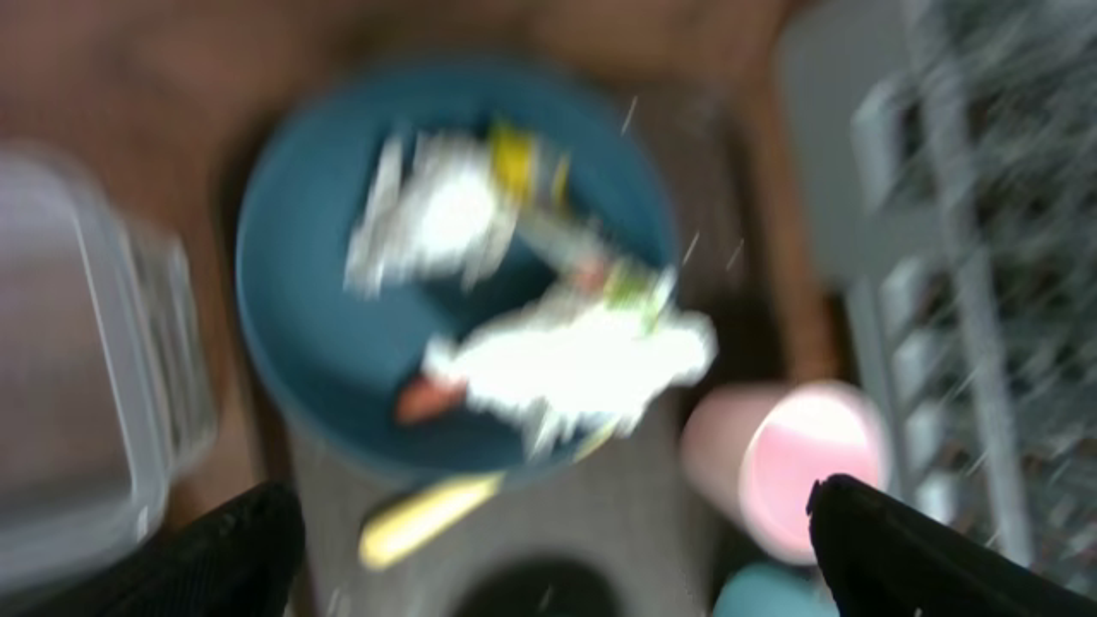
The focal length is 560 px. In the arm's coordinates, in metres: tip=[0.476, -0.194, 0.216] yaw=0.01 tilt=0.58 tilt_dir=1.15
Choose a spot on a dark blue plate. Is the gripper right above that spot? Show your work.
Dark blue plate: at (336, 343)
Where the gripper would land: (447, 397)
Offset right in the picture: about -0.057 m
Offset up in the picture: about 0.027 m
Picture right, in the arm's axes = (cos(yaw), sin(yaw)) = (cos(0.01), sin(0.01)) = (1.000, 0.010)
Picture up, in the arm's axes = (-sin(yaw), cos(yaw)) = (-0.010, 1.000)
Move = offset right * picture right + offset up * picture up = -0.057 * (1.000, 0.010) + 0.027 * (-0.010, 1.000) = (-0.057, 0.026) m
New position = tip + move = (0.476, -0.194) + (-0.057, 0.026) = (0.419, -0.168) m
Length of the move = sqrt((-0.057)^2 + 0.026^2) = 0.063 m
Lined up (within 0.02 m)? 0.063 >= 0.02, so no
